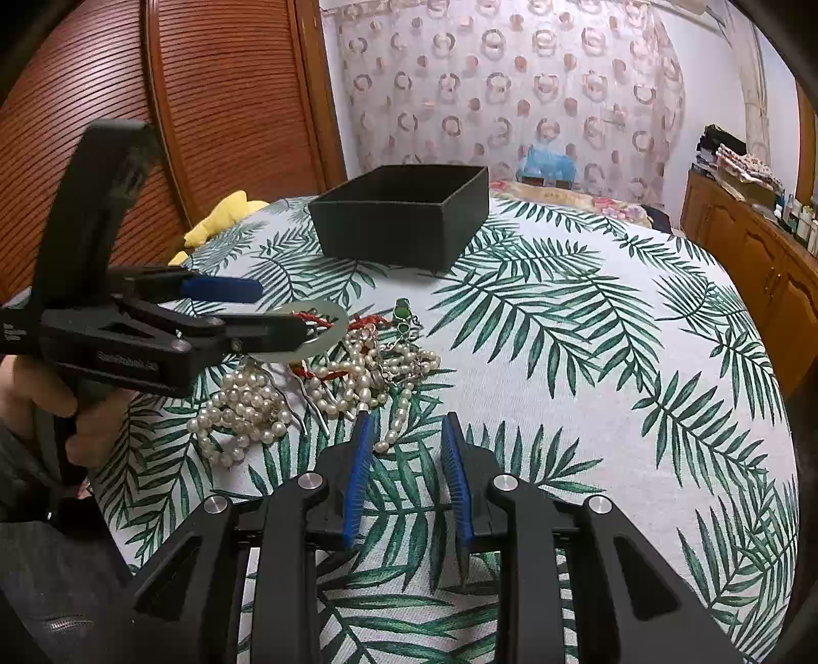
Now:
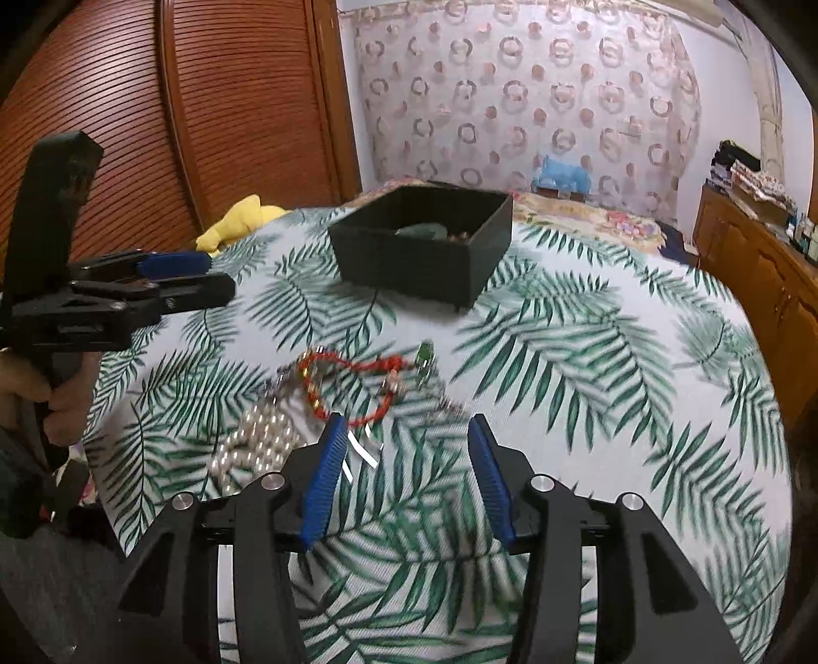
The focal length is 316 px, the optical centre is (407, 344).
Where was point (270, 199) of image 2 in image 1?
[256, 194]
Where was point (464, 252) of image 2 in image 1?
[438, 213]
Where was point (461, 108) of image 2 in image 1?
[445, 101]
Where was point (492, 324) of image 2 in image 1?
[469, 284]
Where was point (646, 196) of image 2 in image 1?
[632, 182]
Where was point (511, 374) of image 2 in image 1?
[488, 328]
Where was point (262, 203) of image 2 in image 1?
[248, 198]
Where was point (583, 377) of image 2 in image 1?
[562, 328]
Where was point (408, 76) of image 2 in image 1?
[392, 71]
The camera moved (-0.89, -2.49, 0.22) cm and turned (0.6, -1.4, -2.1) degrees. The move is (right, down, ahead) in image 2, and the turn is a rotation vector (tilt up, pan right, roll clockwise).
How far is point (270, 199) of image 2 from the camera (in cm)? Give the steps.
Match in image 1: (256, 194)
Lens distortion: too large to triangulate
Depth ~ 104.4 cm
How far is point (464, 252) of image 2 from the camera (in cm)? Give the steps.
Match in image 1: (438, 213)
Lens distortion: too large to triangulate
Depth ~ 20.2 cm
